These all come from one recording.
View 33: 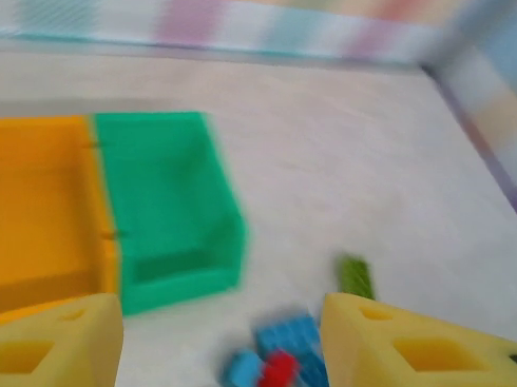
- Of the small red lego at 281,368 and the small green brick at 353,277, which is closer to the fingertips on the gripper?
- the small red lego
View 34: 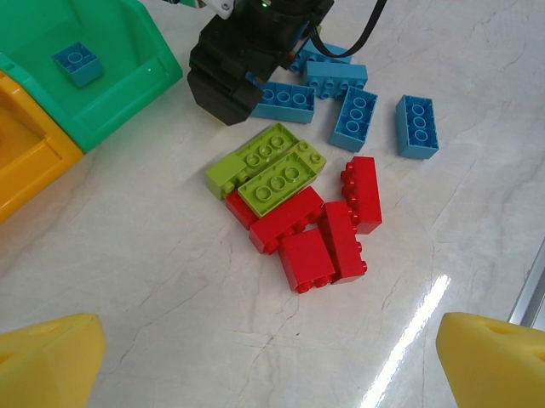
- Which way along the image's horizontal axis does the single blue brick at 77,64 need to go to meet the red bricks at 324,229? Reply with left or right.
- right
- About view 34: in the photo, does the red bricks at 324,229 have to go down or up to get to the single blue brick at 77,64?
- up
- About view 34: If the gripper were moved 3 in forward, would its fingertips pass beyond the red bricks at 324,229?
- no
